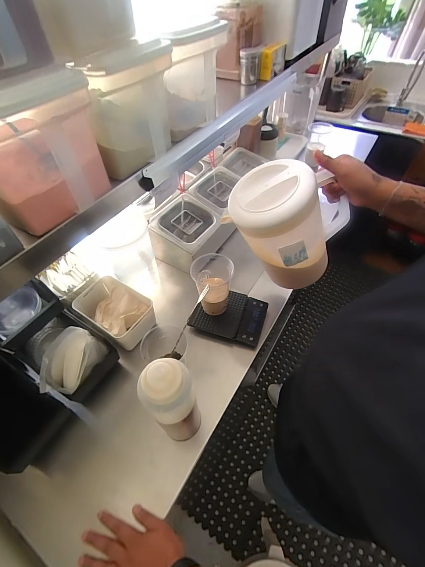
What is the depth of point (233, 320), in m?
0.680
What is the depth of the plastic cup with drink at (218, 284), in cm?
65.3
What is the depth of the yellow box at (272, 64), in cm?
81.8
